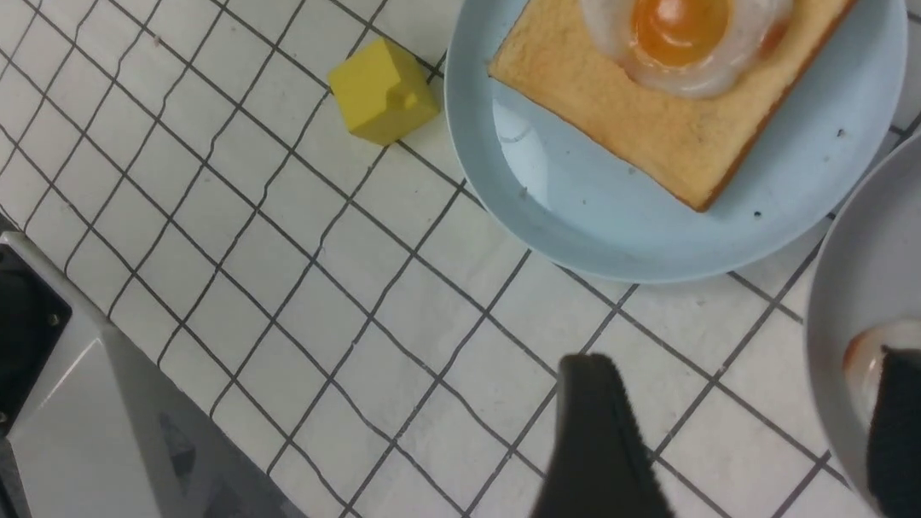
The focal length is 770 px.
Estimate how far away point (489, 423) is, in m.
0.357
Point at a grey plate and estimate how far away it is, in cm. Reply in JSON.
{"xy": [891, 264], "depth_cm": 29.2}
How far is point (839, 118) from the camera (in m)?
0.307
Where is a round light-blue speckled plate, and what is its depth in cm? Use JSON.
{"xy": [580, 206], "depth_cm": 35.0}
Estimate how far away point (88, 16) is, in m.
0.519
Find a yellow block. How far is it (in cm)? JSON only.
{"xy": [387, 103], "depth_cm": 36.5}
